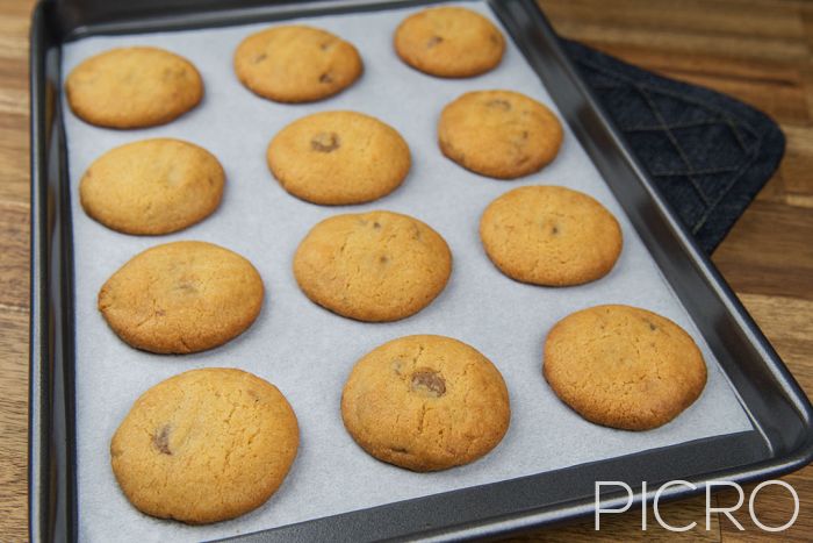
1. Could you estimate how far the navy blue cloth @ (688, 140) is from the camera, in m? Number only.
0.624
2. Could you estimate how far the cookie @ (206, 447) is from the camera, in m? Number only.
0.468
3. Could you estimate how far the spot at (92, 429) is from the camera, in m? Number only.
0.480
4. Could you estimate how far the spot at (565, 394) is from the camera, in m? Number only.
0.499
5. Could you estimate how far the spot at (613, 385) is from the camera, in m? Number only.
0.496
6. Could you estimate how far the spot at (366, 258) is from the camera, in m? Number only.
0.532
